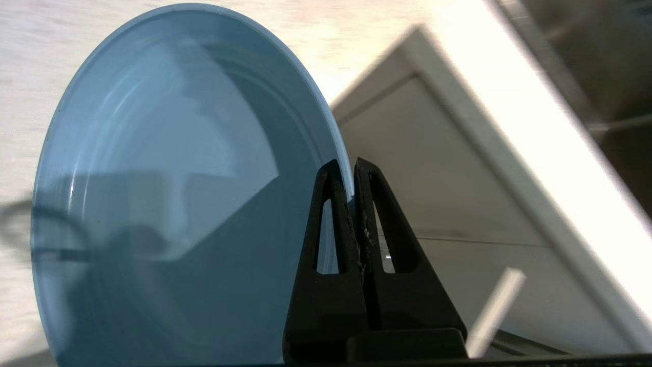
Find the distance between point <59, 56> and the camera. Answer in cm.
Approx. 22.4 cm.
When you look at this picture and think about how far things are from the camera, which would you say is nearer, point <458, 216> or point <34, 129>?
Point <34, 129>.
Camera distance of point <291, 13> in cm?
Approx. 30.0 cm.
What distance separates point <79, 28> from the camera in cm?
Approx. 22.9 cm.
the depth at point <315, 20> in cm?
Approx. 30.7 cm.
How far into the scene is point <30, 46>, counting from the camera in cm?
Approx. 21.9 cm.
